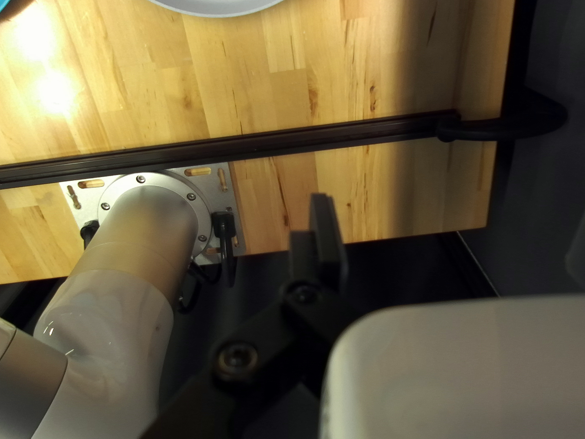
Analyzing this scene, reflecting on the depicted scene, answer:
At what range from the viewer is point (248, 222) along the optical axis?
0.500 m

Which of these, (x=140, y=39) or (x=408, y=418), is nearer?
(x=408, y=418)

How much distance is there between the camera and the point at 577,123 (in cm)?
46.2

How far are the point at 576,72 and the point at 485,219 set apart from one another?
0.175 m

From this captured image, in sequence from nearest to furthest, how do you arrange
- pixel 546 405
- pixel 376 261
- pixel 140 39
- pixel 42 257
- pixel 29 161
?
1. pixel 546 405
2. pixel 140 39
3. pixel 29 161
4. pixel 42 257
5. pixel 376 261

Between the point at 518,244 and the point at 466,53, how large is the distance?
0.297 m

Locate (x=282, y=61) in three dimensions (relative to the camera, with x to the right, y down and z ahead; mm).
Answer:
(-9, -149, 408)

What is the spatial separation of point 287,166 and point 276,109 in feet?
0.205

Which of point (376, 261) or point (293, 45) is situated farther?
point (376, 261)

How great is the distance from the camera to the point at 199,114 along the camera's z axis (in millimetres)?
432

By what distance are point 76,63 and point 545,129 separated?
1.459 ft

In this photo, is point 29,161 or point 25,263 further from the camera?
point 25,263

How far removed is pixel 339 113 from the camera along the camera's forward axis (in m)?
0.436

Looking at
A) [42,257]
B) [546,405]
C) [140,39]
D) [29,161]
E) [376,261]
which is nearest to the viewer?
[546,405]

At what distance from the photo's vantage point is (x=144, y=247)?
0.365 metres

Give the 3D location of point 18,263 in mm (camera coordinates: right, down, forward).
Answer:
(-340, 55, 523)

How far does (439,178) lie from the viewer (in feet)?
1.579

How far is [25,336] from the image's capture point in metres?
0.242

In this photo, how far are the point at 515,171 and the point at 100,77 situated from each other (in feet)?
1.656

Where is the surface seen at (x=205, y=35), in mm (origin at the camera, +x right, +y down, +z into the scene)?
(-80, -169, 393)

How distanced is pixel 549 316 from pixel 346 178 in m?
0.403

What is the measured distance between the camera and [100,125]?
43.4 centimetres

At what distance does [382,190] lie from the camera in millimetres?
485
